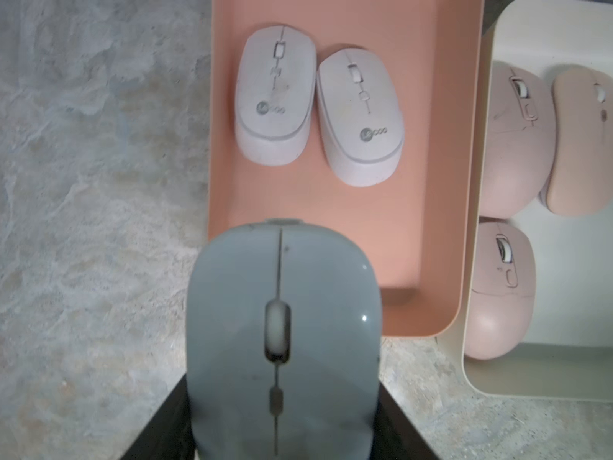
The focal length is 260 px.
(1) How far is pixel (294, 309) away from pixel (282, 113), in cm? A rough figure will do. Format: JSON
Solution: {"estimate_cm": 15}
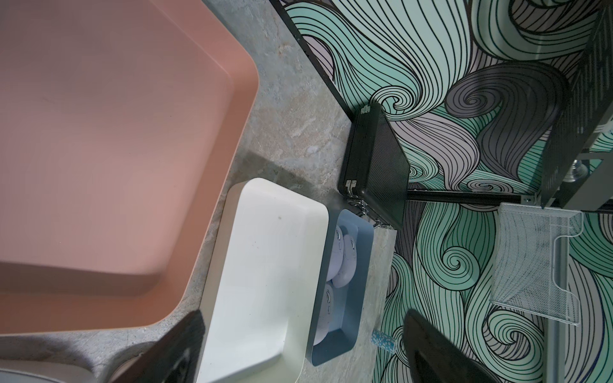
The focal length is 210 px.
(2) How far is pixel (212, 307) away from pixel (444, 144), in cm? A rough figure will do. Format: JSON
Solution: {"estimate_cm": 63}
